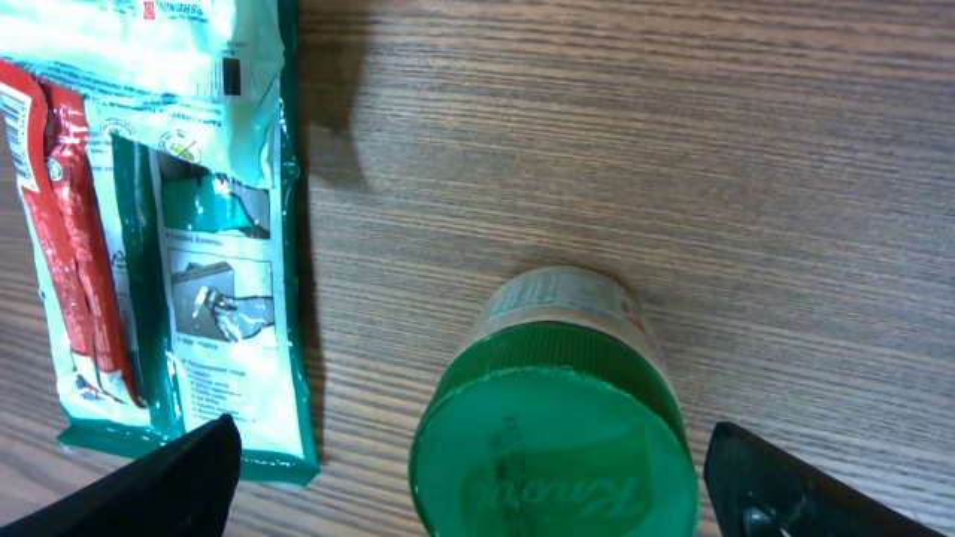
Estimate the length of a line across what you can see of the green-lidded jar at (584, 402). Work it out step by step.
True size ~ 5.5 cm
Edge pixels: (431, 402), (676, 402)
Size in pixels = 676 - 431 = 245 px
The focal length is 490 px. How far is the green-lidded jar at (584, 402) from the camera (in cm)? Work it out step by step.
Distance = focal length * true size / size in pixels = 490 * 5.5 / 245 = 11.0 cm
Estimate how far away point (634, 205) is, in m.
0.167
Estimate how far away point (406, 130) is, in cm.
17.9
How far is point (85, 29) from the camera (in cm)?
15.0
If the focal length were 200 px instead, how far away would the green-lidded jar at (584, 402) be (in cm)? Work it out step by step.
Distance = focal length * true size / size in pixels = 200 * 5.5 / 245 = 4.5 cm
